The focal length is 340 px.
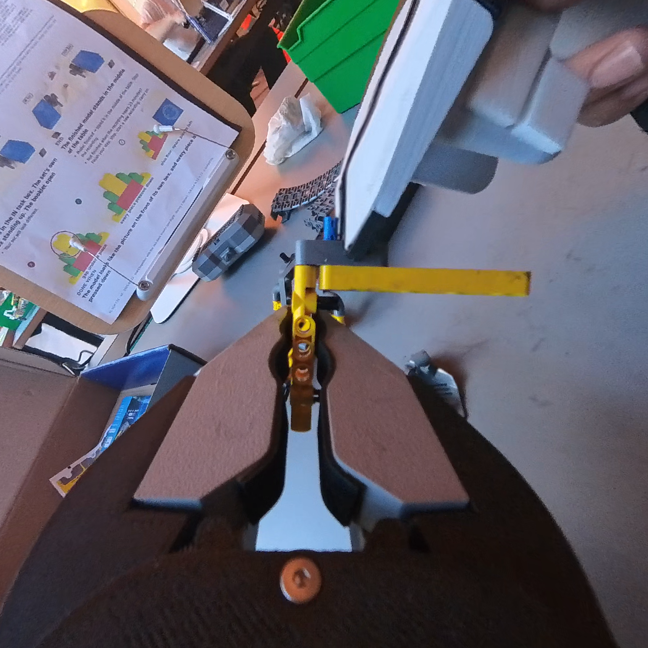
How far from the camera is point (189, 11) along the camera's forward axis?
1.63 meters

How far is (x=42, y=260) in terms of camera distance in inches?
14.08

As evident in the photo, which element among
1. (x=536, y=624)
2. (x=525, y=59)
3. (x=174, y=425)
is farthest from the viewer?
(x=525, y=59)

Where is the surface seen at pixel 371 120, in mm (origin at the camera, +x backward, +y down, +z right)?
(-106, -59, 13)

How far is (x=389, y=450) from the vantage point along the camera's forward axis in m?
0.07

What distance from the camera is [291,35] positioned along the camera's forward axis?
405 millimetres

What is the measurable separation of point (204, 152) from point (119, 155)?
0.10 metres

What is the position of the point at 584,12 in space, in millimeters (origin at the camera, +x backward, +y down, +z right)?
(-122, -99, 83)

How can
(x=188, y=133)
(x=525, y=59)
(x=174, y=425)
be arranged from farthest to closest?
1. (x=188, y=133)
2. (x=525, y=59)
3. (x=174, y=425)

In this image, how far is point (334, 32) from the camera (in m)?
0.37

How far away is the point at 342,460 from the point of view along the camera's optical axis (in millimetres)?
70

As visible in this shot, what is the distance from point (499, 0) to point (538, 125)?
1.33 inches

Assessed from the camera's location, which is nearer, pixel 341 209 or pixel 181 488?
pixel 181 488

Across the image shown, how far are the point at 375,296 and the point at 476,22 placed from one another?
17.5 centimetres

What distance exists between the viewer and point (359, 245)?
11.1 centimetres

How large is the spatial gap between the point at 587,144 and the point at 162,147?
41.3 centimetres

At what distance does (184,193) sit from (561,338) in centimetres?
40.4

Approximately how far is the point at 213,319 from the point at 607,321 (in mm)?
353

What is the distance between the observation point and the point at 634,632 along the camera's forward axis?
0.359 feet

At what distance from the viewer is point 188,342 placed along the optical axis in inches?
16.03

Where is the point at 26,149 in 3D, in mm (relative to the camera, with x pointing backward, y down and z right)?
(-364, -189, -329)

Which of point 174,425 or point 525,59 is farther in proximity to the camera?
point 525,59
